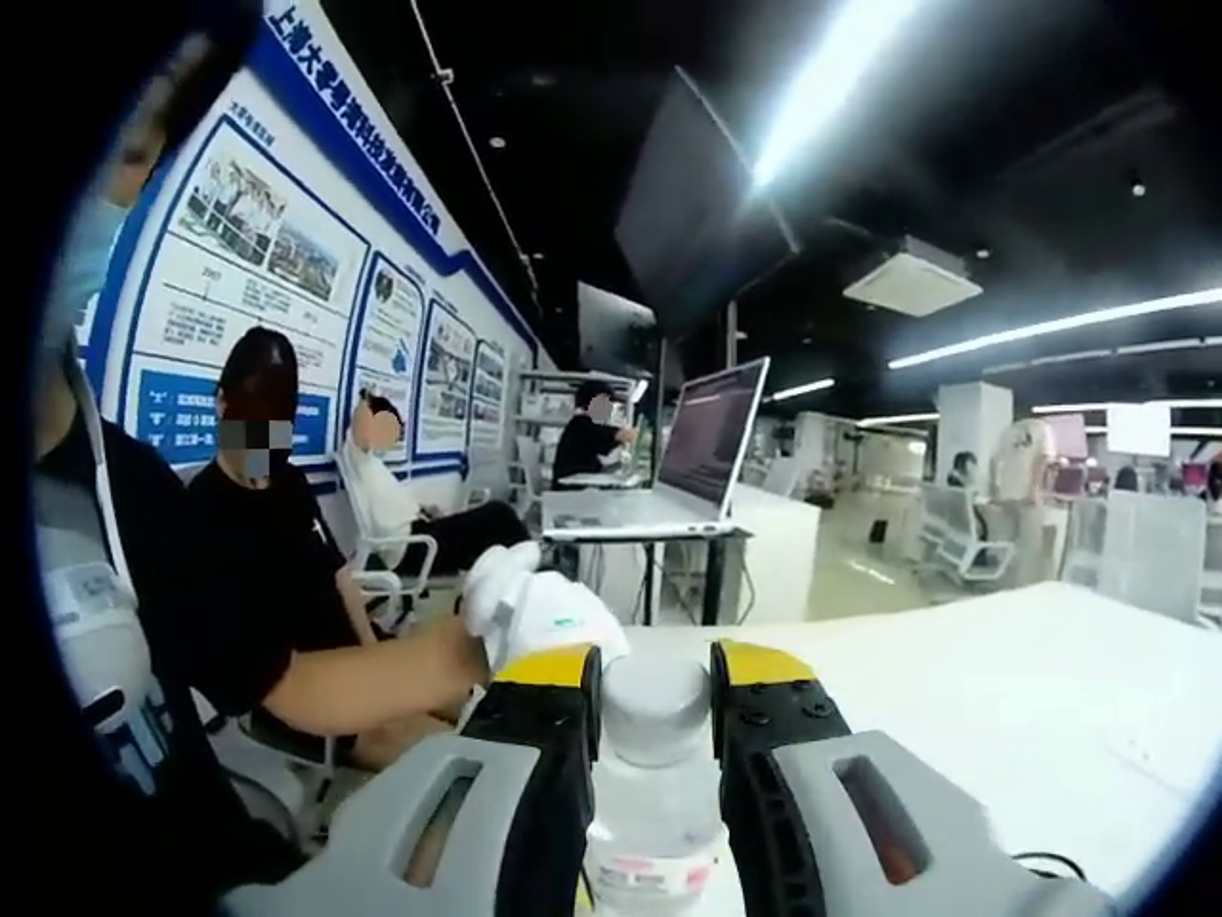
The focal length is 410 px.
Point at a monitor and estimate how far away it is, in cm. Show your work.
Pixel: (715, 419)
Opposite edges: (692, 497), (727, 370)
Apparent span = sqrt((727 - 692)^2 + (497 - 370)^2) = 132 px
Actual span ≈ 22.1 cm
Distance from the camera = focal length * actual span / apparent span = 410 * 22.1 / 132 = 68.6 cm
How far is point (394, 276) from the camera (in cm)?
169.1
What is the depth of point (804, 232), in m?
2.540
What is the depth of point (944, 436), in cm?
428.8
